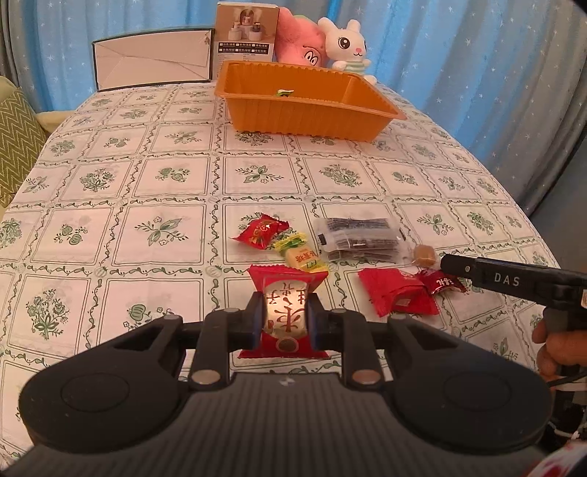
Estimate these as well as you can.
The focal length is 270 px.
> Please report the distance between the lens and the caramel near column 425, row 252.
About 9.9 in.
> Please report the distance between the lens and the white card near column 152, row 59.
About 17.7 in.
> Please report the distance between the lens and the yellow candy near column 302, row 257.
About 9.0 in.
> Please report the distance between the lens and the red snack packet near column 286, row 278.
About 5.9 in.
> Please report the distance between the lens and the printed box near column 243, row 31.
About 18.5 in.
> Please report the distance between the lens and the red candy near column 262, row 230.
About 9.1 in.
